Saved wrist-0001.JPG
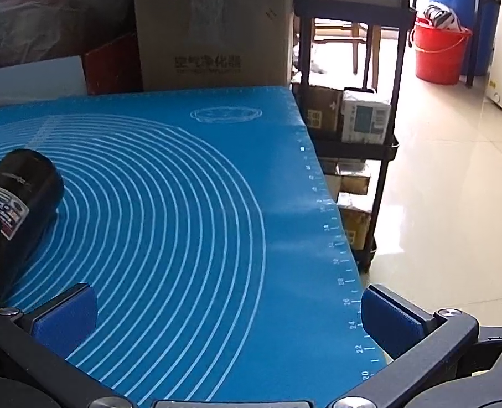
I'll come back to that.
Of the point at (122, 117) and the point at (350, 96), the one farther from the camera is the point at (350, 96).
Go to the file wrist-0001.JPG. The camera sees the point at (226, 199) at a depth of 14.5 in.
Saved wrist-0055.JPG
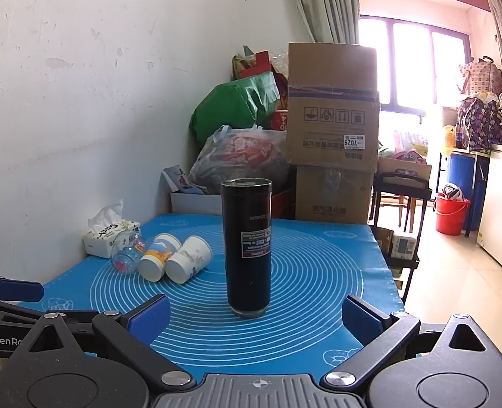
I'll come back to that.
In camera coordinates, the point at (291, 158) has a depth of 31.4 in.
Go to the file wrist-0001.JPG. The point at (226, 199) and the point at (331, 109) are 16.8 in apart.
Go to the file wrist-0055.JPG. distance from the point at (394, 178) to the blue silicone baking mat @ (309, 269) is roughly 19.8 in
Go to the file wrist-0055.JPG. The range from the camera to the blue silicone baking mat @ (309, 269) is 21.3 in.
